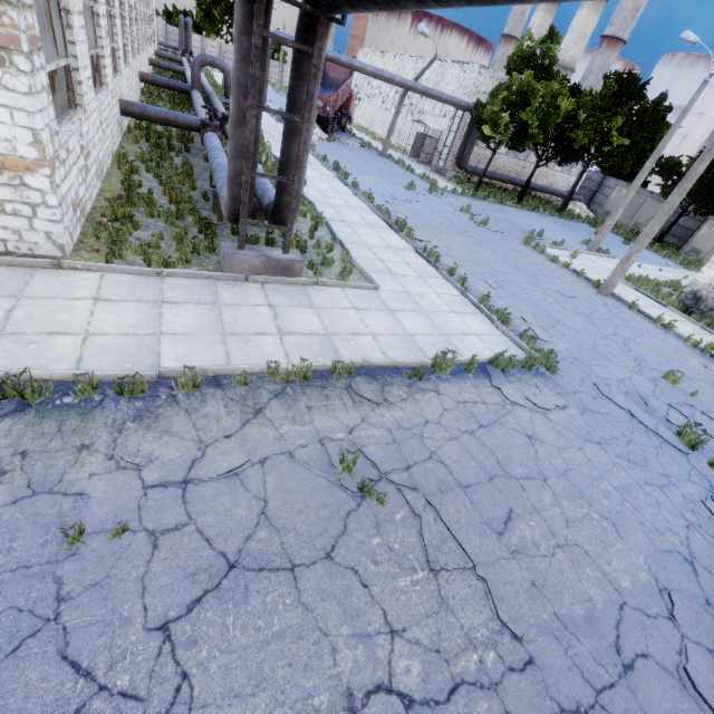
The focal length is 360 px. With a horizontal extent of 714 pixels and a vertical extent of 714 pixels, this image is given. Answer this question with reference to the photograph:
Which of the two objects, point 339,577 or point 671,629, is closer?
point 339,577

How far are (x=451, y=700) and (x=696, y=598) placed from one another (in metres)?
3.94

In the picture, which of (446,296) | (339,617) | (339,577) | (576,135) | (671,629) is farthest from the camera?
(576,135)

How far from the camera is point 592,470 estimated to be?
6.17m

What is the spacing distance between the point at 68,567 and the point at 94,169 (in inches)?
396

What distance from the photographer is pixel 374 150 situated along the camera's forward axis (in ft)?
106

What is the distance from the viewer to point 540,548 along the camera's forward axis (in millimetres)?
4684

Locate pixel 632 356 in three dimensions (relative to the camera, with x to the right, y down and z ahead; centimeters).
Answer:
(818, -2, 1062)

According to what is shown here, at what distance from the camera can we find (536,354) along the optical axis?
8734mm

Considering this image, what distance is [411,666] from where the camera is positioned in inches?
131

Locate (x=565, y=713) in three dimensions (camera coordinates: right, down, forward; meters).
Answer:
(1.96, 3.36, 3.36)

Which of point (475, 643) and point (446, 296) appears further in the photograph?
point (446, 296)

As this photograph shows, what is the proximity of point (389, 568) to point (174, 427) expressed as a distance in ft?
10.4

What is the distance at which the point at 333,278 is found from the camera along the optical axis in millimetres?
9359

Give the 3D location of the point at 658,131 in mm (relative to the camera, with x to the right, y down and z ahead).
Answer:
(22110, -16552, 26156)

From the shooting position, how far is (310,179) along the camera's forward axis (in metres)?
17.3

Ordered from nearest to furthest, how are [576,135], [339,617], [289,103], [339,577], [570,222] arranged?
[339,617]
[339,577]
[289,103]
[576,135]
[570,222]

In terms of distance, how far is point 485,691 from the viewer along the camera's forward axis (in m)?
3.34

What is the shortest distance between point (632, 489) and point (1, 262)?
453 inches

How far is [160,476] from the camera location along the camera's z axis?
4.09 m

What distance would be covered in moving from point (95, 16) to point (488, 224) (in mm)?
17826

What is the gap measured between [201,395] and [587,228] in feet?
113

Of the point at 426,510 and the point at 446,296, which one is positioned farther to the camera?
the point at 446,296
